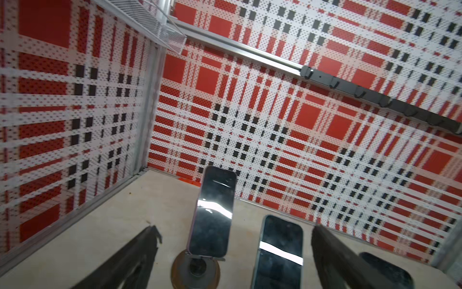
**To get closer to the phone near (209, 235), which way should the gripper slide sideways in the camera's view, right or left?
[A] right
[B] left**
B

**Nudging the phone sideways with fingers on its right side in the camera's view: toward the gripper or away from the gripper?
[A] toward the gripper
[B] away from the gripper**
B

